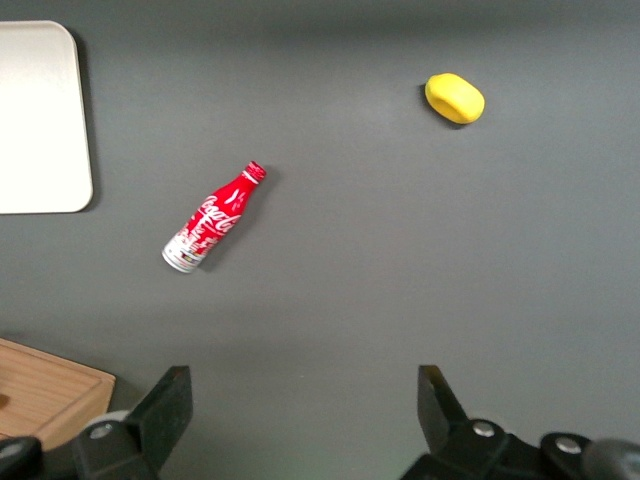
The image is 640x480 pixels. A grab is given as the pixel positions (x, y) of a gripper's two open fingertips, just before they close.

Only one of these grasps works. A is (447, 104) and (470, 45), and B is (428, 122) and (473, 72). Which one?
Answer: B

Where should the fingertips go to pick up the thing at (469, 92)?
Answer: [[443, 123], [461, 75]]

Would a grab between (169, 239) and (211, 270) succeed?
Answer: No

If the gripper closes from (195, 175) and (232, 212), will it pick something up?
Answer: No

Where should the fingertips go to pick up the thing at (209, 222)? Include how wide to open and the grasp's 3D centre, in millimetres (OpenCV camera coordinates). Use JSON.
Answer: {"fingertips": [[198, 200], [235, 234]], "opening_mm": 72, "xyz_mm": [-157, -33, 562]}

